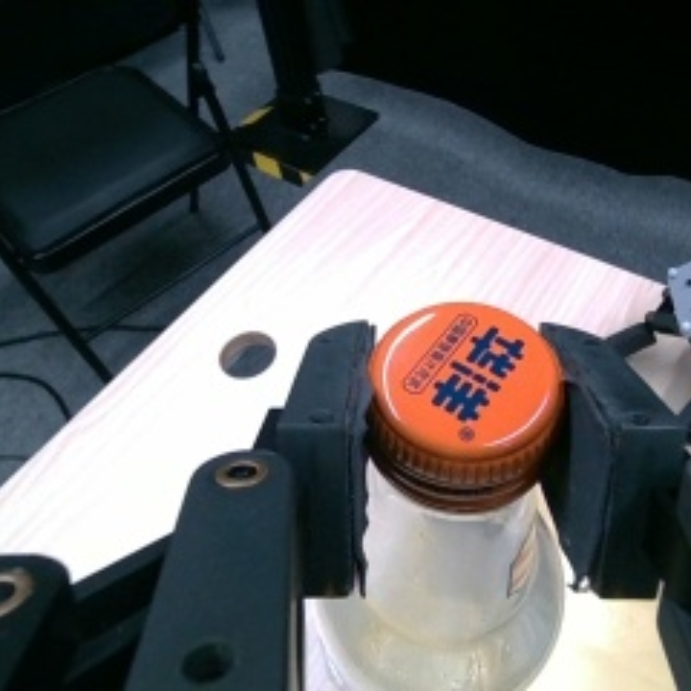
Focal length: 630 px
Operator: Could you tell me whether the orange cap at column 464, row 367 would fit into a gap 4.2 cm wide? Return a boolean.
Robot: true
